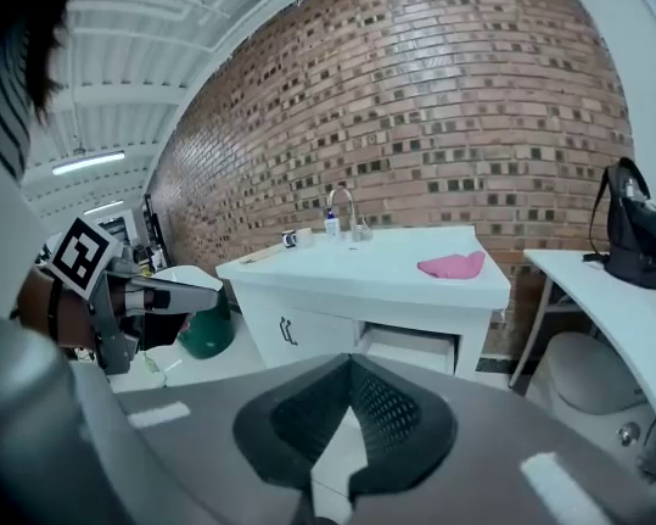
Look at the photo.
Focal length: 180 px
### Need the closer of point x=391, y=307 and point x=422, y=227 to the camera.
point x=391, y=307

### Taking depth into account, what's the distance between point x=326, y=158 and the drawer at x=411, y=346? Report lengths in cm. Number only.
89.8

